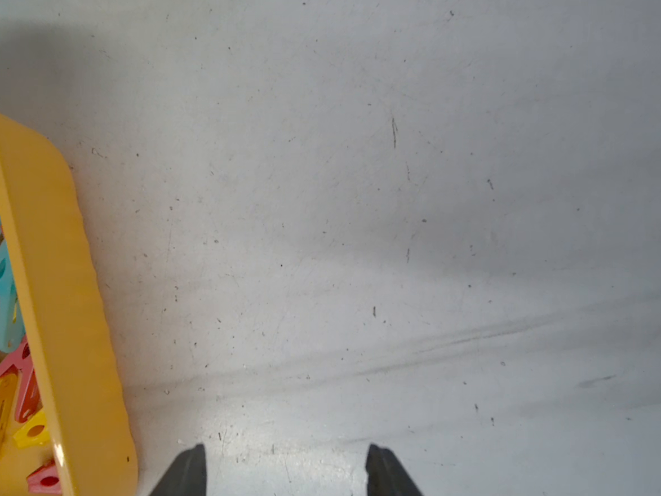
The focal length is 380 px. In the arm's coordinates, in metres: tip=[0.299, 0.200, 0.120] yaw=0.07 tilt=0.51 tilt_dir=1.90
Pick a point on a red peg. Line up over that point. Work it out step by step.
Red peg: at (27, 412)
Where the gripper would land: (320, 363)
Gap right in the picture ≈ -0.169 m
Gap up in the picture ≈ -0.033 m
Picture right, in the arm's axes = (cos(yaw), sin(yaw)) = (cos(0.07), sin(0.07)) = (0.998, 0.070)
Picture up, in the arm's axes = (-sin(yaw), cos(yaw)) = (-0.070, 0.998)
Move = gap right * picture right + gap up * picture up = -0.169 * (0.998, 0.070) + (-0.033) * (-0.070, 0.998) = (-0.166, -0.045) m
Goal = tip + move = (0.299, 0.200) + (-0.166, -0.045) = (0.133, 0.155) m
Distance to move = sqrt((-0.166)^2 + (-0.045)^2) = 0.172 m
Lined up to begin with (within 0.02 m)? 0.172 >= 0.02, so no
